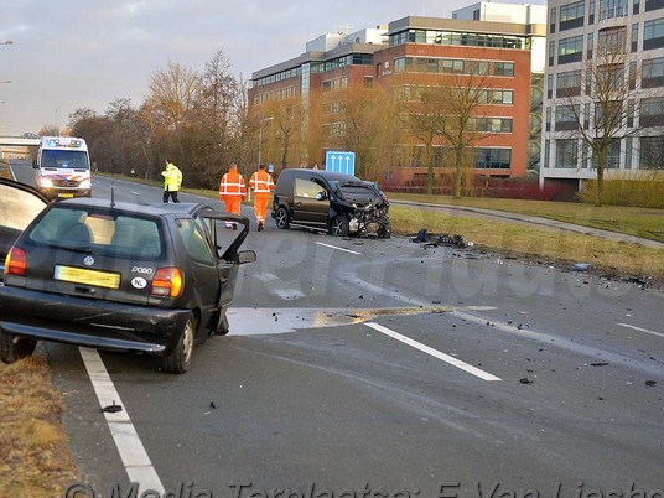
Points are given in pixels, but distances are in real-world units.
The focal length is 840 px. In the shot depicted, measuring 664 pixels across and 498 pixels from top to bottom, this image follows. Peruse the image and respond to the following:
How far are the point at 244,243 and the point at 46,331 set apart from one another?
13.0 metres

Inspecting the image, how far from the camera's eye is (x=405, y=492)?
4784 mm

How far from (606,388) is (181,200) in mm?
34579

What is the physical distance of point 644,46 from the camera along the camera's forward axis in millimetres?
71387

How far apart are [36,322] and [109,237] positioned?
3.08 feet

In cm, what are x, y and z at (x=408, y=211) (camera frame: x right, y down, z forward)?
(327, -163, 3620)

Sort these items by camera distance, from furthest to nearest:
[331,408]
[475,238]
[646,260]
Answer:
[475,238] > [646,260] > [331,408]

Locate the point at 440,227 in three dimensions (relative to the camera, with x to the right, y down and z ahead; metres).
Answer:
(3.54, -0.71, 27.58)

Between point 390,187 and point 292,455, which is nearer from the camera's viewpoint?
point 292,455

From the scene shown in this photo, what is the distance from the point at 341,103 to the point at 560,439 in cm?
6616

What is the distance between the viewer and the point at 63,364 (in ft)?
24.6

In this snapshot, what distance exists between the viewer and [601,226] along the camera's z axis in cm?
3097

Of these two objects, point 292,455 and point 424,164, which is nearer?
point 292,455

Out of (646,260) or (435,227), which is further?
(435,227)

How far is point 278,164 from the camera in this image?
7910cm

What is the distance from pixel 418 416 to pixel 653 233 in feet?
83.2

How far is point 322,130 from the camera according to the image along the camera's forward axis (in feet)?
243

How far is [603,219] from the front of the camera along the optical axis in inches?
1405

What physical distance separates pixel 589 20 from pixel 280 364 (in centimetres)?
7675

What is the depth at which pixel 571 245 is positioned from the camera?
22.4 meters

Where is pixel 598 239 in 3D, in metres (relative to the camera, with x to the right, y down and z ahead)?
(7.68, -0.27, 24.42)

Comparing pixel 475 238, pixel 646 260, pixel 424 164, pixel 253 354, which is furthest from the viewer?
pixel 424 164

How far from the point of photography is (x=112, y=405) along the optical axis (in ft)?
20.5
